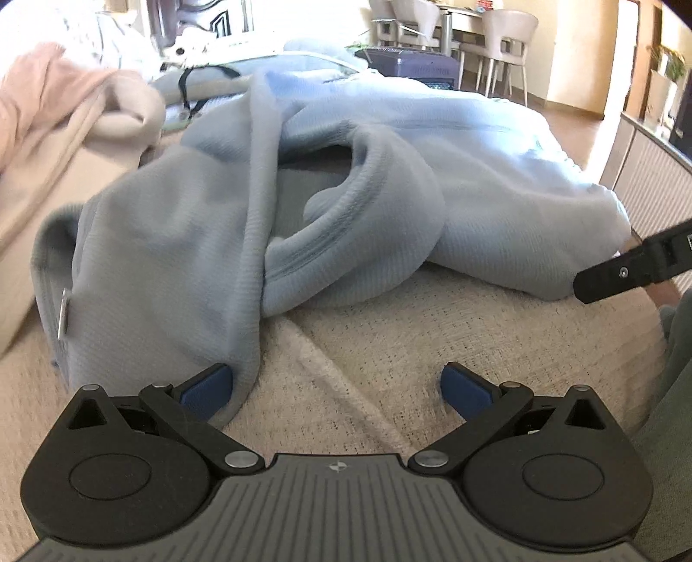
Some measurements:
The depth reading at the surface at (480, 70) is 2.296 m.
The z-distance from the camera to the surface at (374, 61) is 0.783 m.
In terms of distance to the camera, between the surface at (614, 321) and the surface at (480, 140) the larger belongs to the surface at (480, 140).
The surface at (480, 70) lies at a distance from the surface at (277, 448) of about 3.313 m.
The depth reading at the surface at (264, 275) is 0.134 m.
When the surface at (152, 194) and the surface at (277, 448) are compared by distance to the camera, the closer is the surface at (277, 448).
